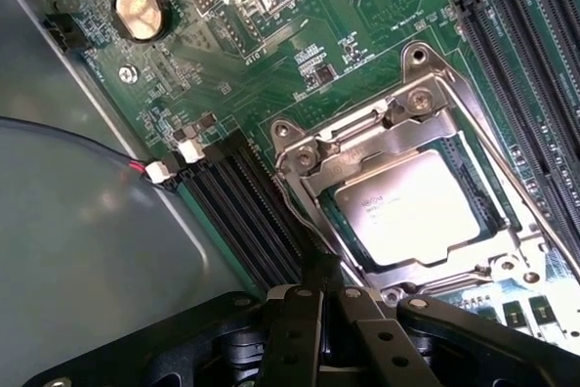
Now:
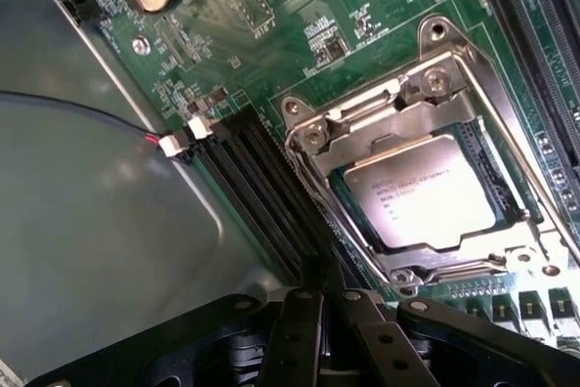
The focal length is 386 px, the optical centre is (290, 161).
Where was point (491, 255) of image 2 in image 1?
[476, 266]
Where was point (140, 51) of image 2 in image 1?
[126, 79]
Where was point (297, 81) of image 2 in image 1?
[287, 105]
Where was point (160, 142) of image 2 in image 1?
[147, 168]
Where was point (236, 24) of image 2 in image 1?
[228, 52]
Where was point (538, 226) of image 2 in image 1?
[518, 234]
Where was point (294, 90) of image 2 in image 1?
[284, 114]
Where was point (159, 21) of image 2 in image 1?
[148, 49]
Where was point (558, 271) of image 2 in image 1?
[537, 277]
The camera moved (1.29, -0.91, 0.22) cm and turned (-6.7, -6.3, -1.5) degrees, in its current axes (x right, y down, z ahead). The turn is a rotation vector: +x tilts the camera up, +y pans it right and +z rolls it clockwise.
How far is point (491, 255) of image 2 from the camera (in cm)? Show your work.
In image 1: (476, 266)
Lens distortion: small
Without the rotation = (476, 266) rotated by (6.7, 6.3, 1.5) degrees = (523, 229)
Shift in x = 523 - 491 = 32 px
Pixels from centre = 523 - 290 = 233 px
Depth = (focal length · move right - pixels from centre · move ahead) / shift = (386 · 1.29 - 233 · 0.22) / 32 = (497.94 - 51.26) / 32 = 446.68 / 32 = 14.0 cm
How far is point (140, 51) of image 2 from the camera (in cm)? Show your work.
In image 1: (126, 79)
Lens distortion: small
Without the rotation = (126, 79) rotated by (6.7, 6.3, 1.5) degrees = (172, 31)
Shift in x = 172 - 140 = 32 px
Pixels from centre = 172 - 290 = -118 px
Depth = (focal length · move right - pixels from centre · move ahead) / shift = (386 · 1.29 - (-118) · 0.22) / 32 = (497.94 - (-25.96)) / 32 = 523.9 / 32 = 16.4 cm
